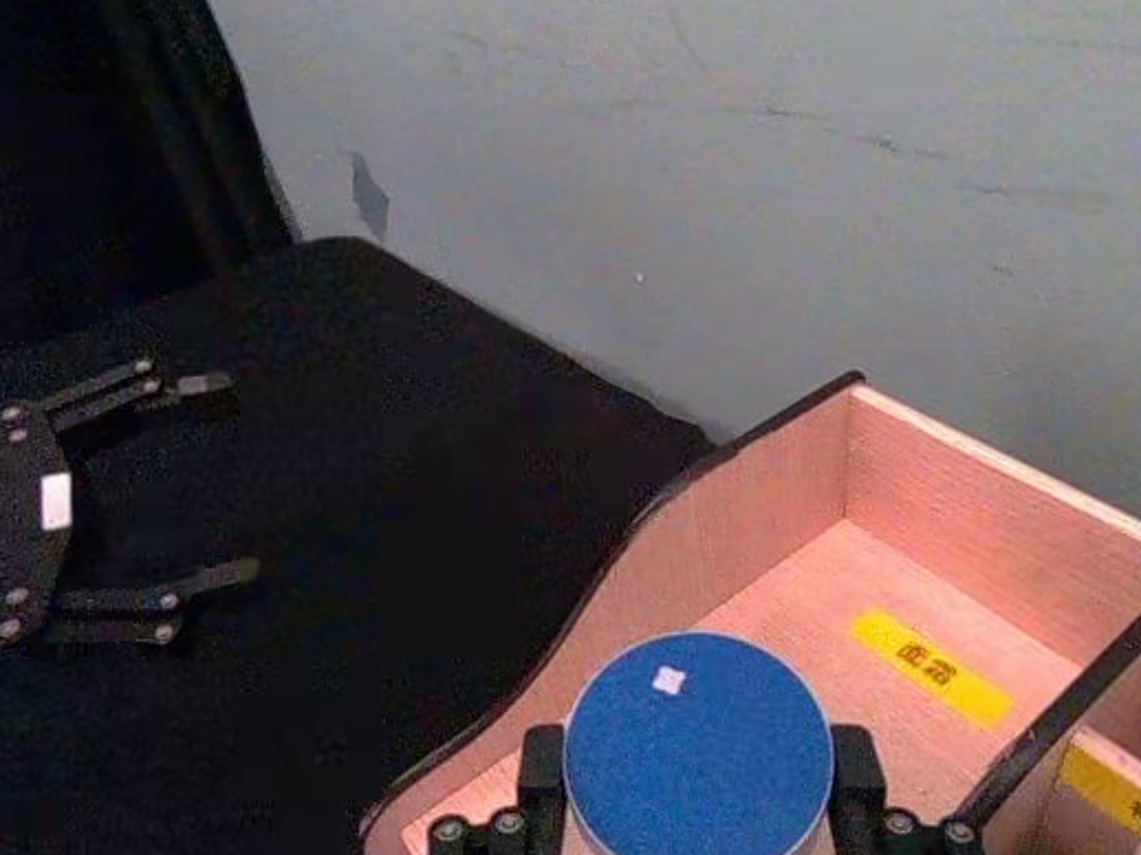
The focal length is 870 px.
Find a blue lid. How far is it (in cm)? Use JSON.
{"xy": [699, 752], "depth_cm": 14.9}
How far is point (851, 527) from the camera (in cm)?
29.6
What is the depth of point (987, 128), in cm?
27.4
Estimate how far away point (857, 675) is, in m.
0.250
